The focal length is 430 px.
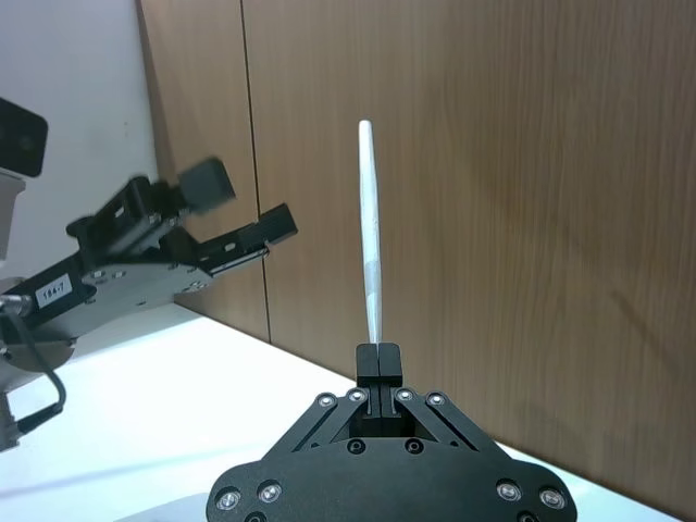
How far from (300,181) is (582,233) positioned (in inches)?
13.88

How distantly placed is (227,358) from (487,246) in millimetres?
443

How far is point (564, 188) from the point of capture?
1.134ft

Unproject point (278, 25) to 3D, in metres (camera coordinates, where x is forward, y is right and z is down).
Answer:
(0.541, -0.088, -0.298)

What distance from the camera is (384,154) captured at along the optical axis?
46.7 centimetres

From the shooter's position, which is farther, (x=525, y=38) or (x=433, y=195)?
(x=433, y=195)

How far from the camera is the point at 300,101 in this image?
54.2 centimetres

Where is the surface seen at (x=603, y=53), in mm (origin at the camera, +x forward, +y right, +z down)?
(309, 186, -151)

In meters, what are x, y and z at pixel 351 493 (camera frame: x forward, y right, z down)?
(0.100, 0.001, 0.054)

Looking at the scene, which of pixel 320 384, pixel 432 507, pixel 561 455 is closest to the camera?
pixel 432 507

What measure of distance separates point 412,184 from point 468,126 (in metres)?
0.083

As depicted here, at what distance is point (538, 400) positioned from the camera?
1.304 feet

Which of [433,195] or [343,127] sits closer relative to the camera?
[433,195]

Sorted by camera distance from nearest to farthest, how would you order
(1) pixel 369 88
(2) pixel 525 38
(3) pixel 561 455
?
(2) pixel 525 38, (3) pixel 561 455, (1) pixel 369 88

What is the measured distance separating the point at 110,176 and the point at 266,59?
0.450 meters

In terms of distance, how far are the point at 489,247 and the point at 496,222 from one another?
0.082 ft

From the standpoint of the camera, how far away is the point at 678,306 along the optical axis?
30.6 centimetres

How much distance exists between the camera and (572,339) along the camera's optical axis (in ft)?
1.196

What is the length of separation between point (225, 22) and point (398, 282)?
18.05 inches

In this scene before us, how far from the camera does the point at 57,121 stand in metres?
0.757

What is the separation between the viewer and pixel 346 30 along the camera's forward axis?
18.42 inches

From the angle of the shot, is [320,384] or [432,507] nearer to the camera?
[432,507]

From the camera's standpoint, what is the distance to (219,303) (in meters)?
0.815
